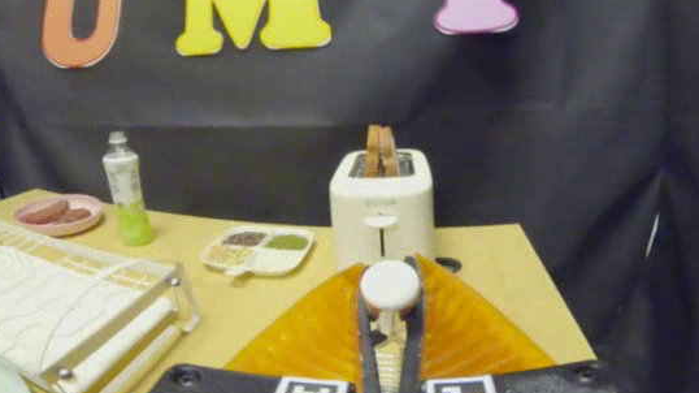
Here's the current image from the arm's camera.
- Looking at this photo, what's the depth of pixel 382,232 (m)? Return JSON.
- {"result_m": 0.476}
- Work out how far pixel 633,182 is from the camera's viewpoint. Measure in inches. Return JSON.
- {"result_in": 27.9}
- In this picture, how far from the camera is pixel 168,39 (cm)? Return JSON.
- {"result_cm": 77.8}
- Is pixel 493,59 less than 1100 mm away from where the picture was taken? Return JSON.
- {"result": true}
